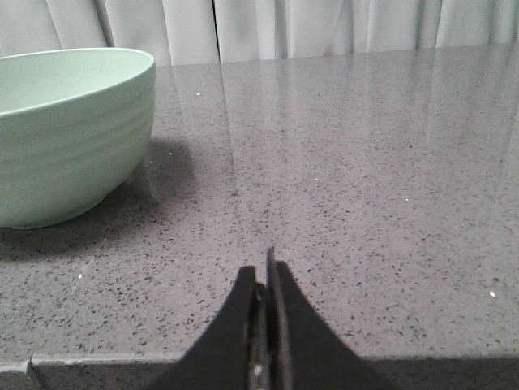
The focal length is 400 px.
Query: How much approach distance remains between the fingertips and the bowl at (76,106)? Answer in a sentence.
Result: Along the gripper's pointing direction, the bowl lies ahead of the fingertips by 12.0 centimetres.
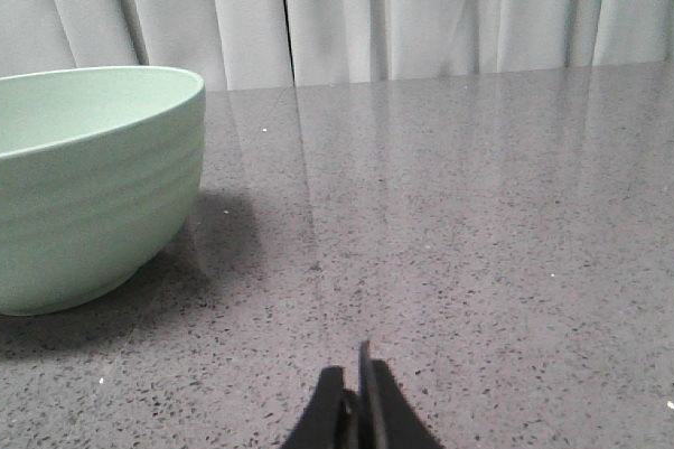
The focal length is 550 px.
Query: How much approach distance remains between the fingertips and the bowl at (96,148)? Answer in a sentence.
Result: Along the gripper's pointing direction, the bowl lies ahead of the fingertips by 12.0 centimetres.
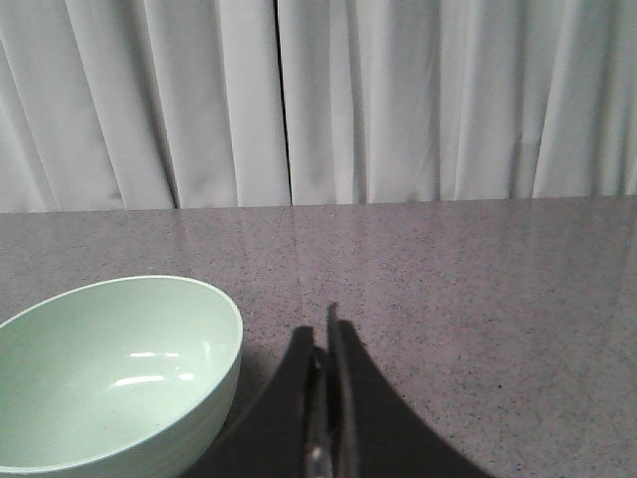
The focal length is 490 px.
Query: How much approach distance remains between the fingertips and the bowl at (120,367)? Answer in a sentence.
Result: Along the gripper's pointing direction, the bowl lies ahead of the fingertips by 26.5 centimetres.
